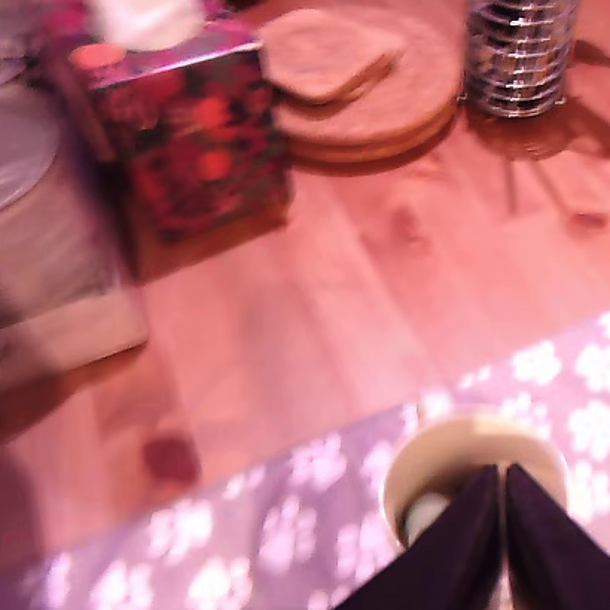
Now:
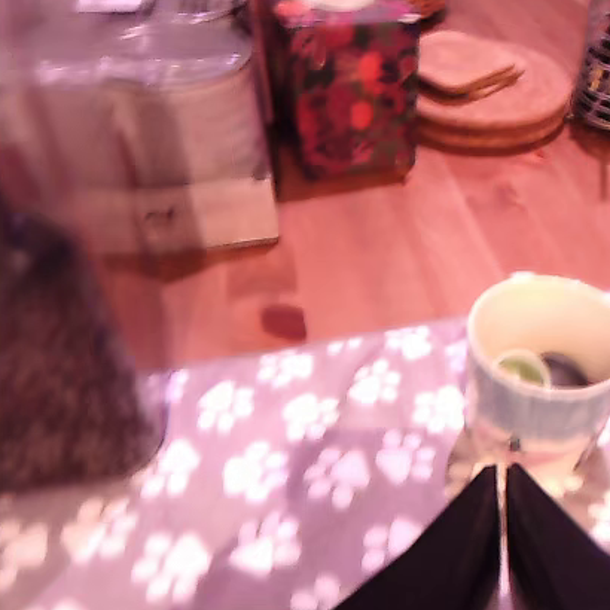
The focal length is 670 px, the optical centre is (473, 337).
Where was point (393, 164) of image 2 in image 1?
[266, 204]
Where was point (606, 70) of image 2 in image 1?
[496, 53]
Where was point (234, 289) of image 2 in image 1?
[104, 421]
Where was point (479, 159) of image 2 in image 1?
[368, 177]
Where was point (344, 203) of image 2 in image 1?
[218, 268]
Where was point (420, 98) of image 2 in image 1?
[283, 117]
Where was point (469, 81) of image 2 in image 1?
[338, 84]
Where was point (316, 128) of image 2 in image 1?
[164, 190]
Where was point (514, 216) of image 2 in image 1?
[416, 254]
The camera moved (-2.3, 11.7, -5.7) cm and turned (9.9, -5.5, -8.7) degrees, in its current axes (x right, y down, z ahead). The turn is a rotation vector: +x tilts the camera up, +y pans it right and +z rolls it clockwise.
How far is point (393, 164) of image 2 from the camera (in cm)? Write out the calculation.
Match in image 1: (266, 204)
Lens distortion: small
Without the rotation = (266, 204) rotated by (-9.9, 5.5, 8.7) degrees = (351, 299)
Disparity in y = 299 - 164 = 135 px
Pixels from centre = 299 - 337 = -38 px
Depth = (focal length · move down - pixels from centre · move ahead) / disparity = (670 · 11.7 - (-38) · (-5.7)) / 135 = (7839 - 216.6) / 135 = 7622.4 / 135 = 56.5 cm
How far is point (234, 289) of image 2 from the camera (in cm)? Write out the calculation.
Match in image 1: (104, 421)
Lens distortion: small
Without the rotation = (104, 421) rotated by (-9.9, 5.5, 8.7) degrees = (158, 483)
Disparity in y = 483 - 289 = 194 px
Pixels from centre = 483 - 337 = 146 px
Depth = (focal length · move down - pixels from centre · move ahead) / disparity = (670 · 11.7 - 146 · (-5.7)) / 194 = (7839 - (-832.2)) / 194 = 8671.2 / 194 = 44.7 cm
